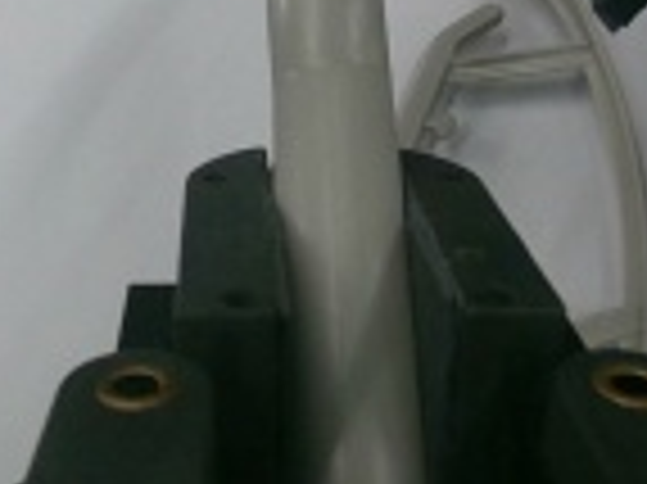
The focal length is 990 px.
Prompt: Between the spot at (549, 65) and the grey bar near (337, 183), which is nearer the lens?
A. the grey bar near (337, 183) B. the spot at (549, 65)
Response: A

